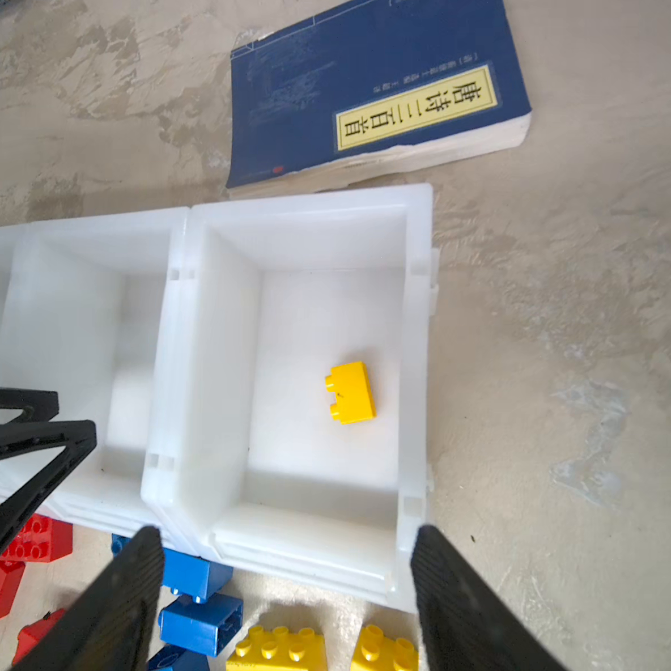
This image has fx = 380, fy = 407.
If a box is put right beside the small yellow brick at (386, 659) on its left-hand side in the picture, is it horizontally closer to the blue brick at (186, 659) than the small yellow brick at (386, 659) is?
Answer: yes
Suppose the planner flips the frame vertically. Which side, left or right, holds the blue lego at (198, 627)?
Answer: left
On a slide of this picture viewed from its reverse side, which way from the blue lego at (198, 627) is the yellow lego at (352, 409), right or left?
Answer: left
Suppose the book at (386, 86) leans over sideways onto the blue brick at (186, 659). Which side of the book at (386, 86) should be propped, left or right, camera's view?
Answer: left
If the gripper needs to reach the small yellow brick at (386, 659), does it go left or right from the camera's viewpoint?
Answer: right
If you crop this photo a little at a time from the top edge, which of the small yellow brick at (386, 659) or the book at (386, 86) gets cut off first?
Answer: the book
